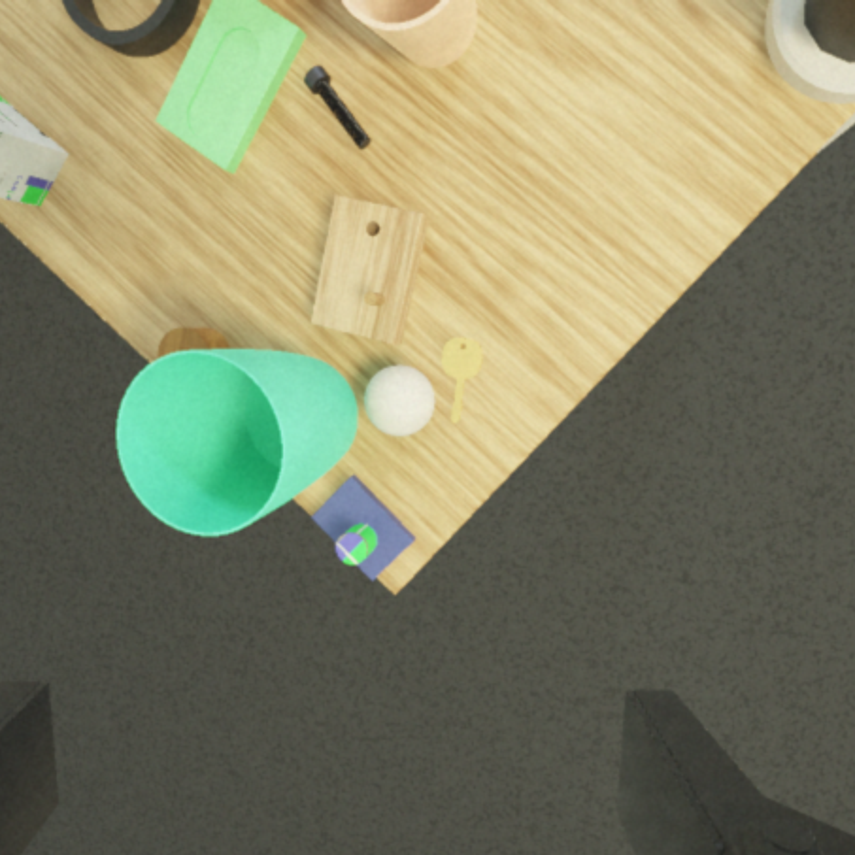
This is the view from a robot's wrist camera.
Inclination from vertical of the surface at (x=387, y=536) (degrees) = 88
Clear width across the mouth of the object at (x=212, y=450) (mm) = 94
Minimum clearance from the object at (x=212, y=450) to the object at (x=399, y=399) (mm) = 12
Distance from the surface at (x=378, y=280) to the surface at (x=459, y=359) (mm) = 72
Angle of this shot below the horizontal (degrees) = 75
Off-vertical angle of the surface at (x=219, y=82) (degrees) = 90
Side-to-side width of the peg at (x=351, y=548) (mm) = 21
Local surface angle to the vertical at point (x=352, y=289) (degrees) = 90
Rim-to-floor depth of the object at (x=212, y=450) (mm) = 128
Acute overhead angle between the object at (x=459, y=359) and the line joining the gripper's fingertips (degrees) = 85
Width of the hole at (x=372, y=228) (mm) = 9
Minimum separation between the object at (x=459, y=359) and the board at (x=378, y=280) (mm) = 29
